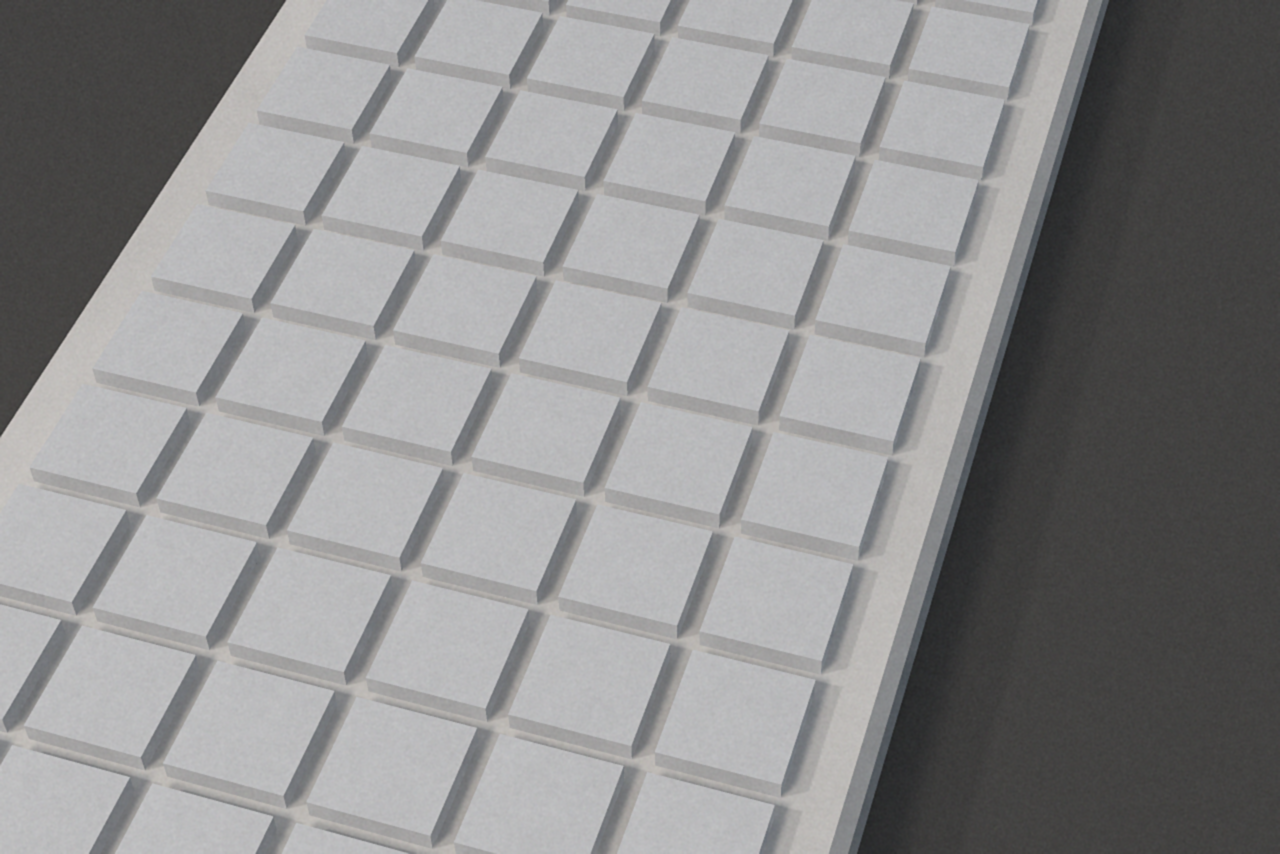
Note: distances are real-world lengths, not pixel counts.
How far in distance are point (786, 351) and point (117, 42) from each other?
0.143 meters

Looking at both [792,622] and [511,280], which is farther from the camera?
[511,280]

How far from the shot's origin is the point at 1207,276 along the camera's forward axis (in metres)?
0.360

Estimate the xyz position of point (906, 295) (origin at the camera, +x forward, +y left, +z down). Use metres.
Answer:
(0.336, -0.038, -0.019)

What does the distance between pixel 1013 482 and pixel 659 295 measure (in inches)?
2.26

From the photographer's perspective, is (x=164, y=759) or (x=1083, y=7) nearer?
(x=164, y=759)

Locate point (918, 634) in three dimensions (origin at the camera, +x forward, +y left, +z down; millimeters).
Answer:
(310, -37, 27)

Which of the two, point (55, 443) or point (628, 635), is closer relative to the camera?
point (628, 635)

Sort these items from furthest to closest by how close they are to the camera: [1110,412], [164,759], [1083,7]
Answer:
[1083,7], [1110,412], [164,759]

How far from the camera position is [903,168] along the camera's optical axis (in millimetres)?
353

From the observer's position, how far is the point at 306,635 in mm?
298

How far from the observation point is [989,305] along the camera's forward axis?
1.109ft

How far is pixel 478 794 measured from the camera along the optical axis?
282mm

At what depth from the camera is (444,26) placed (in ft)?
1.239

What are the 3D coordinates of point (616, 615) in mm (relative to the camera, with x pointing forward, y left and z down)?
(300, 3, 24)

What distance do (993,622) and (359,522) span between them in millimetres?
87

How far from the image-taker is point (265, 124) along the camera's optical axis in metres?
0.367

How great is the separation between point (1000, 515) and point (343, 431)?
0.093m

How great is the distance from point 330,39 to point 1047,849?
0.174 meters

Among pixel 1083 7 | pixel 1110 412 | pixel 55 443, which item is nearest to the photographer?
pixel 55 443

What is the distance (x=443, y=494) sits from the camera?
31.7 centimetres

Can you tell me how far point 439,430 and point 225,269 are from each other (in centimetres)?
4.6

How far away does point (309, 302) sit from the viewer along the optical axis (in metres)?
0.337
